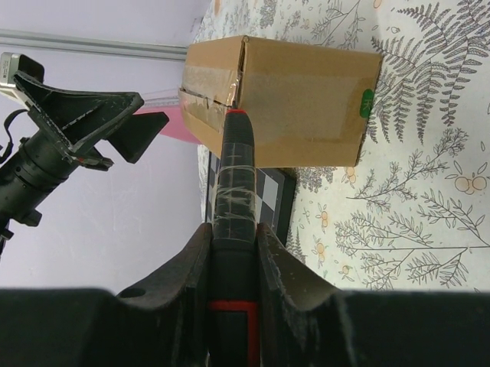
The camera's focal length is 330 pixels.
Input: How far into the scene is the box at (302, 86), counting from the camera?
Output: Looks like 24.4 centimeters.
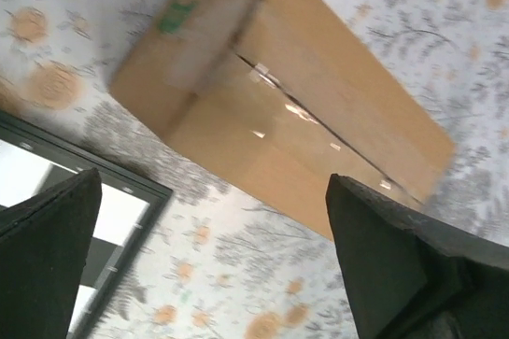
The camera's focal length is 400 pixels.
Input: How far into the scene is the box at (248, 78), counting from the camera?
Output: Looks like 16.9 centimeters.
